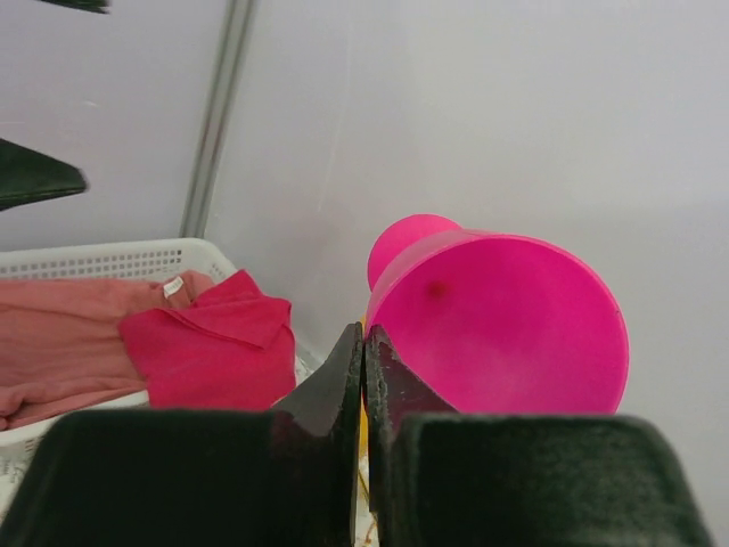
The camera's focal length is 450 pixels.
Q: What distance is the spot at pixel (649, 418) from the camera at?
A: 50.4 centimeters
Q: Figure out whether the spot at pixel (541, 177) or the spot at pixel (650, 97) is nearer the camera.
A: the spot at pixel (650, 97)
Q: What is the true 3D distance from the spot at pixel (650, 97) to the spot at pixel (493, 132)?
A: 15.3 centimeters
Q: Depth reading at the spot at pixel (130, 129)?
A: 62.9 centimeters
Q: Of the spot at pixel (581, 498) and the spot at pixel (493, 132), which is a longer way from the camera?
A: the spot at pixel (493, 132)
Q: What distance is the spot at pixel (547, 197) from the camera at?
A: 49.5 centimeters
